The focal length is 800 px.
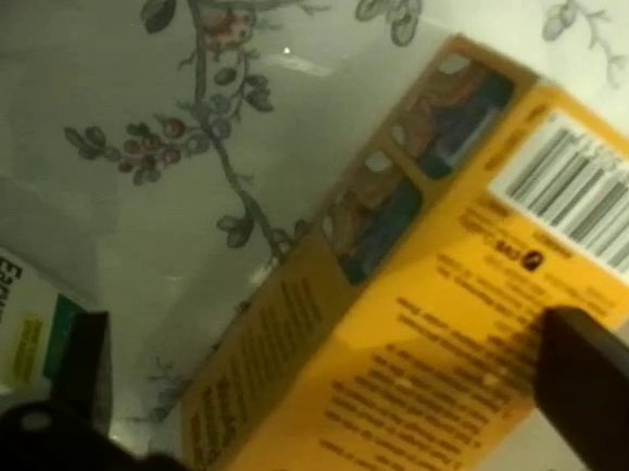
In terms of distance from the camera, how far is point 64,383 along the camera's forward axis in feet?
0.40

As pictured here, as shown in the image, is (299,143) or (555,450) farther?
(555,450)

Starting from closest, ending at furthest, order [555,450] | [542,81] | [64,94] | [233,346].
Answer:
[542,81]
[64,94]
[233,346]
[555,450]

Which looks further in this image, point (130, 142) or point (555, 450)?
point (555, 450)

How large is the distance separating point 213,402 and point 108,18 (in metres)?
0.09

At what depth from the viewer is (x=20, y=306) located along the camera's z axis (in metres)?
0.17

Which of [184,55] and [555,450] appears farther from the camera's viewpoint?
[555,450]

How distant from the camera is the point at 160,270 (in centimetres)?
19.4

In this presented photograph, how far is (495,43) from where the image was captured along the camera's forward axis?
0.18 m

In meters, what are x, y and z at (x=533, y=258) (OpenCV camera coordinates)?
(0.041, 0.005, 0.164)

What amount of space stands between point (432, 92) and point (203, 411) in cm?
9.2

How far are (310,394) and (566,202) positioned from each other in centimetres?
6.2

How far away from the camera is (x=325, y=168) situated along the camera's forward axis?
0.19 meters

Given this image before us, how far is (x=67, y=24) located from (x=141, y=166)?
0.04m

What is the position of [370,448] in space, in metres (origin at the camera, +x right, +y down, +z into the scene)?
(0.012, 0.046, 0.177)

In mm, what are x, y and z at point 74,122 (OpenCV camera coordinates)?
(-54, -26, 174)

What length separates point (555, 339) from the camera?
0.529ft

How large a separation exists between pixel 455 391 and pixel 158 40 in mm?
98

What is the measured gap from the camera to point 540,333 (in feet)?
0.55

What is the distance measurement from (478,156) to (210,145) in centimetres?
6.1

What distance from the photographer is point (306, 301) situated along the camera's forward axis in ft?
0.58

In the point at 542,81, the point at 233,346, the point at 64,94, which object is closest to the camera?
the point at 542,81

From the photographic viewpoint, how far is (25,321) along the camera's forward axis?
16.8cm
